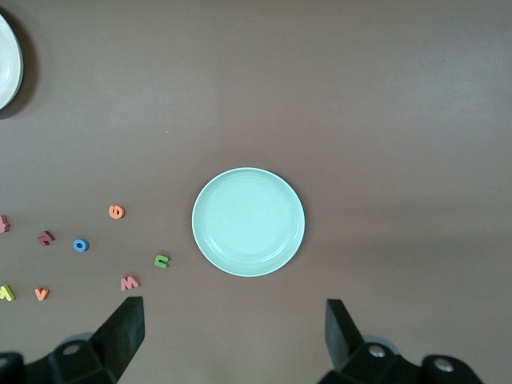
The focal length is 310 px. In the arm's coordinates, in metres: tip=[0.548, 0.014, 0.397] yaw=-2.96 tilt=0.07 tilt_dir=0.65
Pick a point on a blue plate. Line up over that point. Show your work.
Blue plate: at (248, 214)
Going straight down, the gripper lands at: (264, 193)
Offset right in the picture ≈ -0.029 m
Offset up in the picture ≈ -0.037 m
Picture right, in the arm's axes = (cos(yaw), sin(yaw)) = (cos(-2.96), sin(-2.96)) = (-0.984, -0.181)
Picture up, in the arm's axes = (-sin(yaw), cos(yaw)) = (0.181, -0.984)
Move = offset right * picture right + offset up * picture up = -0.029 * (-0.984, -0.181) + (-0.037) * (0.181, -0.984) = (0.022, 0.042) m
Target = tip + move = (0.548, 0.014) + (0.022, 0.042) = (0.570, 0.056) m
Distance to move = sqrt(0.022^2 + 0.042^2) = 0.047 m
Lined up to begin with (within 0.02 m)? 0.047 >= 0.02, so no
